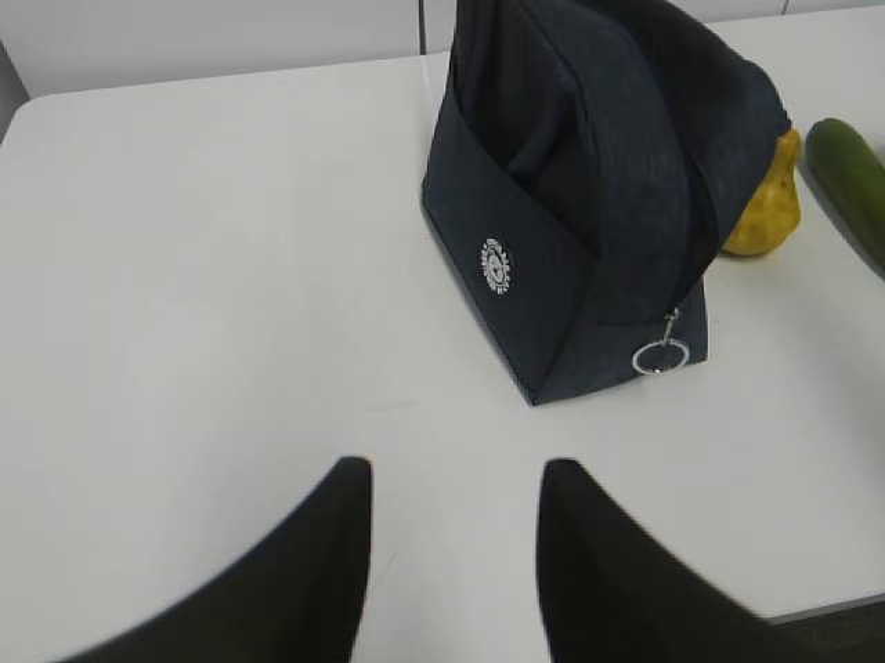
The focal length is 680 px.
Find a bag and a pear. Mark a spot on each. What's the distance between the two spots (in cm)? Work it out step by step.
Bag: at (595, 194), depth: about 27.7 cm
Pear: at (768, 207), depth: about 40.2 cm
Gap across the image: about 13.0 cm
Depth gap = 40.2 - 27.7 = 12.5 cm
Total distance = sqrt(gap across the image^2 + depth gap^2) = sqrt(13.0^2 + 12.5^2) = 18.0 cm
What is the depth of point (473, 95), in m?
0.365
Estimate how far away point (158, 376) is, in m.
0.383
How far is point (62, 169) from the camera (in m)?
0.523
